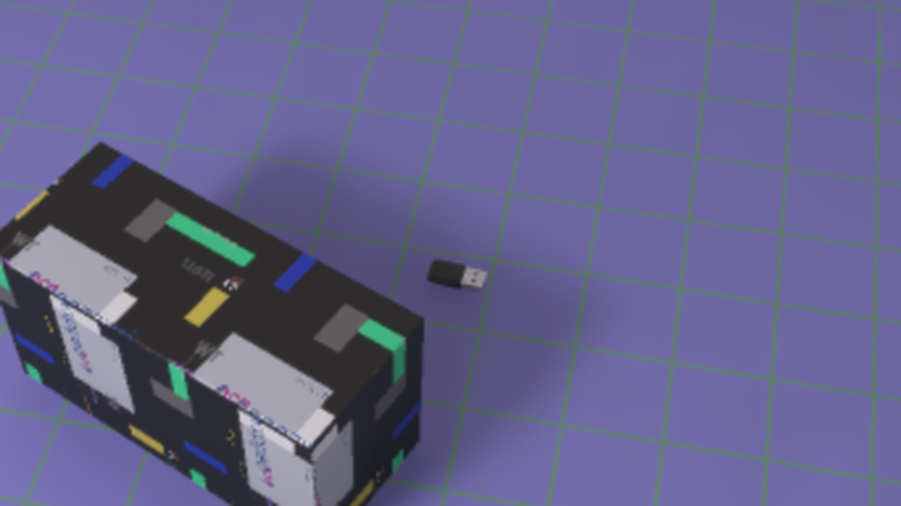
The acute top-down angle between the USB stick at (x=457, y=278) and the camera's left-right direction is 15 degrees.
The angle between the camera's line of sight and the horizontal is 49 degrees.
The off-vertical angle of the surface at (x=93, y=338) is 0 degrees.
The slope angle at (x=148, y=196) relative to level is 0 degrees.
